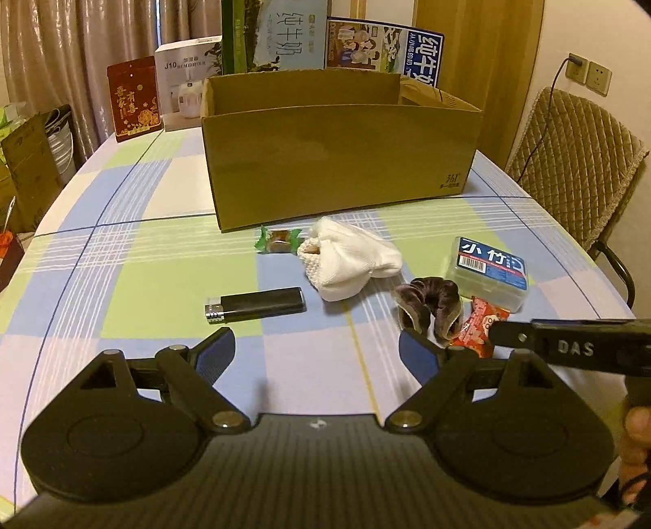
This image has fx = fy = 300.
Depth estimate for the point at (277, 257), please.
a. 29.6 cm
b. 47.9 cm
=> a
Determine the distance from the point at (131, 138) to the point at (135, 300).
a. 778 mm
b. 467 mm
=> b
